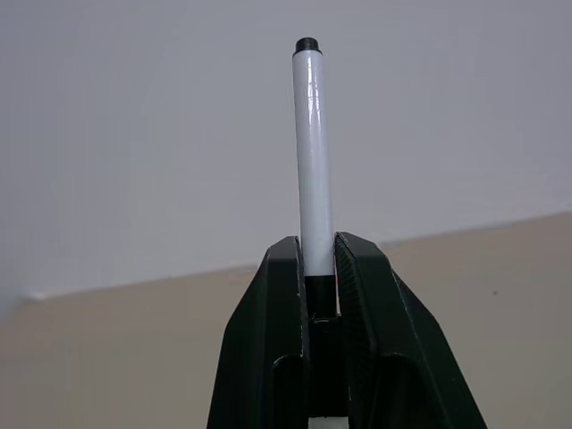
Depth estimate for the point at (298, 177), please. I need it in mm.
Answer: About 99mm.
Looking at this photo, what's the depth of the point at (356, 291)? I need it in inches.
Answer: Its depth is about 2.7in.
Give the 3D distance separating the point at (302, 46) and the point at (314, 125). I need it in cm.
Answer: Approximately 2.4cm.
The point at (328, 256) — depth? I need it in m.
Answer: Around 0.092m.
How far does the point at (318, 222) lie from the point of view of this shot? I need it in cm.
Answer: I'd say 9.3cm.
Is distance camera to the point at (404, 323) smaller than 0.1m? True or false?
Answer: True.
